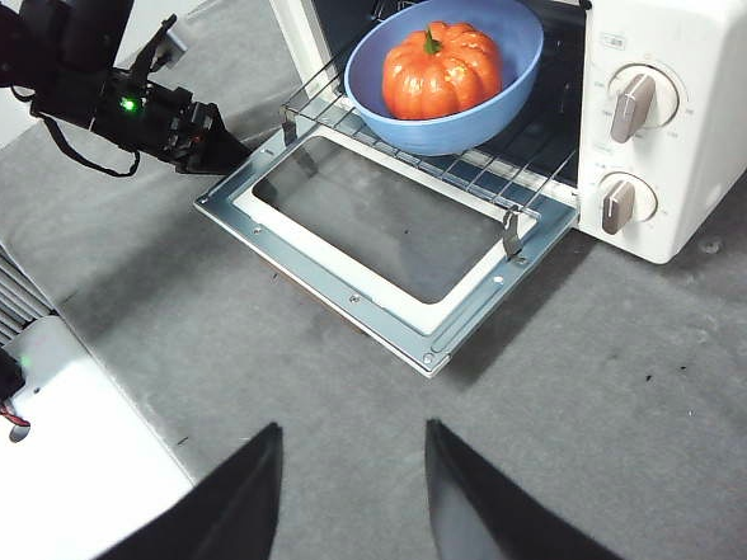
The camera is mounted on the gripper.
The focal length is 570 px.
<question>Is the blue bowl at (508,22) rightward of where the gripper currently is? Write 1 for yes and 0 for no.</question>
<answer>1</answer>
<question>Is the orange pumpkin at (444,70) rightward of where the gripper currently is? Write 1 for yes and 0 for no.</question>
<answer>1</answer>
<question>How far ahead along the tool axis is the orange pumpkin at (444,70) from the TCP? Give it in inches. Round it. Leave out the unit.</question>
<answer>12</answer>
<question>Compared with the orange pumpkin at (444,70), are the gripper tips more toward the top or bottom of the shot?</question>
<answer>bottom</answer>
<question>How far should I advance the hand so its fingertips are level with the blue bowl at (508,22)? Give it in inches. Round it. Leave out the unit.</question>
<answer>13</answer>
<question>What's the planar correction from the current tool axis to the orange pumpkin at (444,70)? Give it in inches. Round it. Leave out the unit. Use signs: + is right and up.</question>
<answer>[2, 3]</answer>
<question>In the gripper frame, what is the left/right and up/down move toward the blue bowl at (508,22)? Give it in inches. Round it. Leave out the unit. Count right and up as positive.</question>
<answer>[4, 4]</answer>
